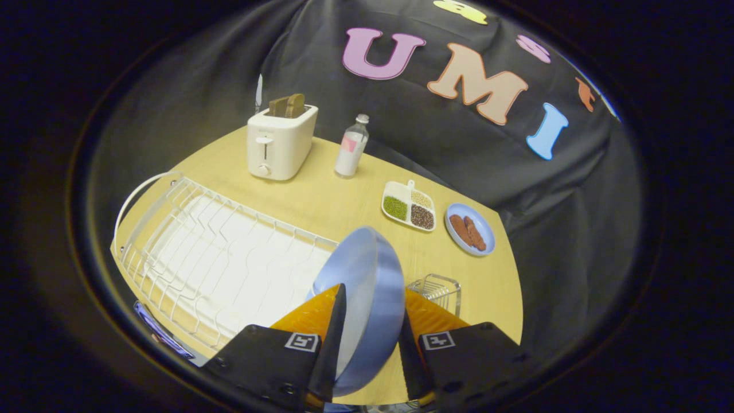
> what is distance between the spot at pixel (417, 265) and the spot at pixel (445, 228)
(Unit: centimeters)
18.6
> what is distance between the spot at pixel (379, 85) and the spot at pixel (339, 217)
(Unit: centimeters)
60.9
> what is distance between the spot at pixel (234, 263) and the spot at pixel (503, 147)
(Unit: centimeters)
95.1
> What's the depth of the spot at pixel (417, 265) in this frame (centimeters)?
38.9
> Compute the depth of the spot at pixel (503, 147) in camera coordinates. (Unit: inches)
23.3
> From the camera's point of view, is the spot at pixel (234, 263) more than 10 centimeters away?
yep
